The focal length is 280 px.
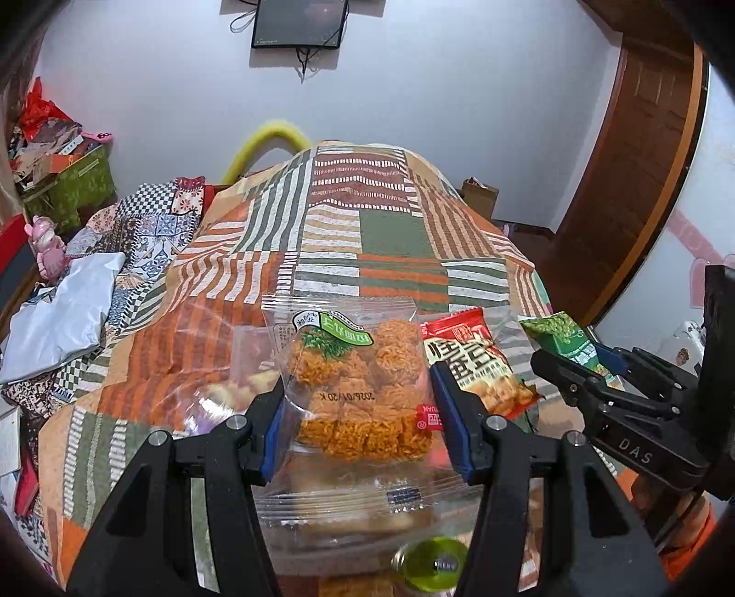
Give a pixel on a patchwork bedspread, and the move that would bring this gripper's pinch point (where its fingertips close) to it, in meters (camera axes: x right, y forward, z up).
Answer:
[367, 229], offset (-0.001, 0.294, 0.138)

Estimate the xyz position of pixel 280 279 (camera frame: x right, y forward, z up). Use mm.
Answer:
(-101, 316, 20)

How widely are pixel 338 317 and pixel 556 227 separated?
8.140 ft

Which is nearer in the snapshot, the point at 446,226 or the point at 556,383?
the point at 556,383

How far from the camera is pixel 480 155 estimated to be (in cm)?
148.3

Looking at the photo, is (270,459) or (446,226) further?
(446,226)

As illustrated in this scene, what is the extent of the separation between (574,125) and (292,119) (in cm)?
189.7

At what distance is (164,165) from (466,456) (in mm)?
1702

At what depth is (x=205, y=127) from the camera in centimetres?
104.7

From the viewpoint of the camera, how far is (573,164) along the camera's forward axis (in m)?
1.582

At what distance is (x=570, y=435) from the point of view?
0.201 feet

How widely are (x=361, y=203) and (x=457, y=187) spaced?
1.401 meters

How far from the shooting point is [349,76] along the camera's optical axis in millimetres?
1046

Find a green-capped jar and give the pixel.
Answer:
[431, 563]

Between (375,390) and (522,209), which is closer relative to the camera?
(375,390)

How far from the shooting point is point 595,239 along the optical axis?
5.023ft

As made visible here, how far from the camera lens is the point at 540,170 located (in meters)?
1.603

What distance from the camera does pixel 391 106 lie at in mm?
1201

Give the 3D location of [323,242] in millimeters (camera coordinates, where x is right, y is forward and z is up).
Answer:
(-64, 388, 76)
